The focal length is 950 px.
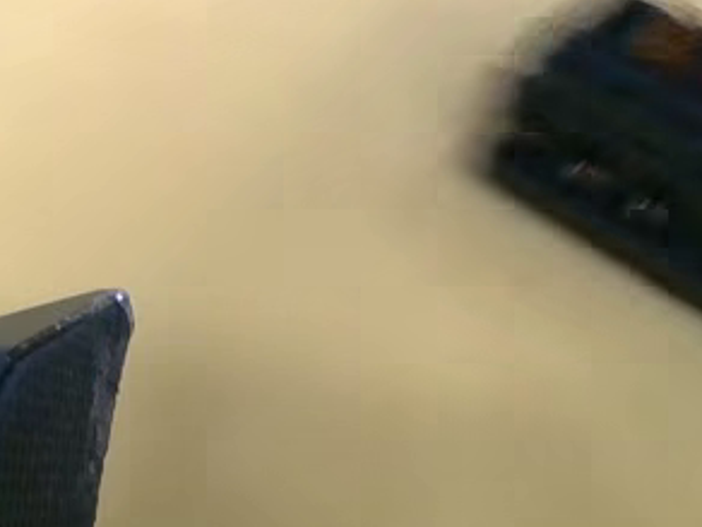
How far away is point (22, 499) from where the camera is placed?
0.073 metres

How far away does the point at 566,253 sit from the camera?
20.1cm

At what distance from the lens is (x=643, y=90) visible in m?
0.189

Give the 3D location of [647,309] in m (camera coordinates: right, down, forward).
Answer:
(0.061, 0.009, 0.193)

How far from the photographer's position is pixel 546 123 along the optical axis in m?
0.197

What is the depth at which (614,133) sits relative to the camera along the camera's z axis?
0.187 metres

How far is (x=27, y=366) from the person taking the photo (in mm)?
75

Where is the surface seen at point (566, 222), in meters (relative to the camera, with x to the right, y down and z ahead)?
(0.045, -0.009, 0.199)

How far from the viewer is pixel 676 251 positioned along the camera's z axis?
0.186 metres

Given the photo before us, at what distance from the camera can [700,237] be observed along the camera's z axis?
18.3 centimetres

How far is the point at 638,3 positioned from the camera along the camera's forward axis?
0.205 m

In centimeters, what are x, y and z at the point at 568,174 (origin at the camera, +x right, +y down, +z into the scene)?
(4.5, -1.9, 19.7)
